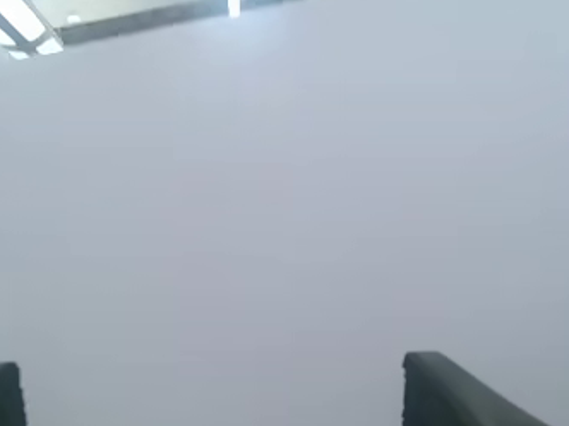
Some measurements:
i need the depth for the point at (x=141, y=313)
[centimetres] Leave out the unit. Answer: 46.8
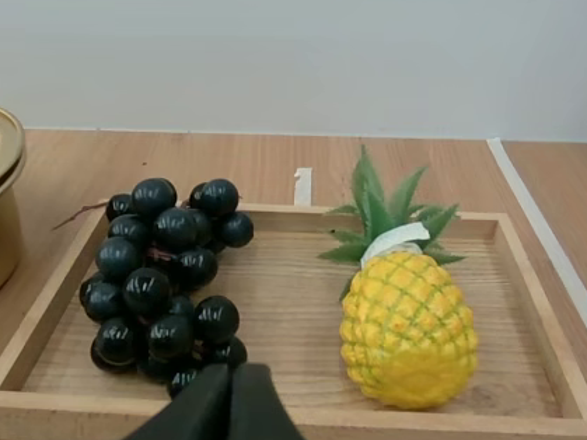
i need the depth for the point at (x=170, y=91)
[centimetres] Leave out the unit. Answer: 47.0
